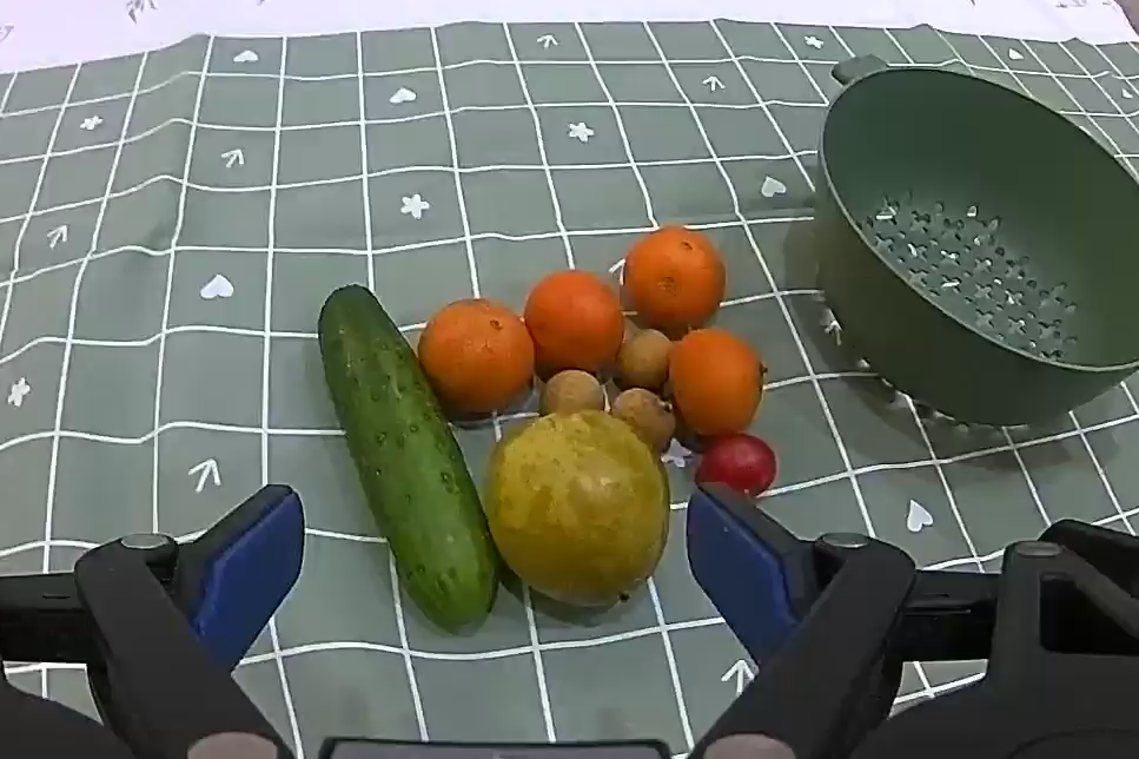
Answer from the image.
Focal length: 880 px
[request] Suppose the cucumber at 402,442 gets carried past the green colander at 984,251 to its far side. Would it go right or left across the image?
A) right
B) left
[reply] A
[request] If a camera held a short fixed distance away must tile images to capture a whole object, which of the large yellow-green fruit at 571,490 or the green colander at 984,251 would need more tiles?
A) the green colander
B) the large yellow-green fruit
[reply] A
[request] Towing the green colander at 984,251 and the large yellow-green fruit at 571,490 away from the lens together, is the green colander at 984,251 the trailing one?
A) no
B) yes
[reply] A
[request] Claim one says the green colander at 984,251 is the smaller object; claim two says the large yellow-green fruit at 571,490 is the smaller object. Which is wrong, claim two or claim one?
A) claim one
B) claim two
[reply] A
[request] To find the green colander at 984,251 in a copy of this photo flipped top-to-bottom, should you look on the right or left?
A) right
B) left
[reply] A
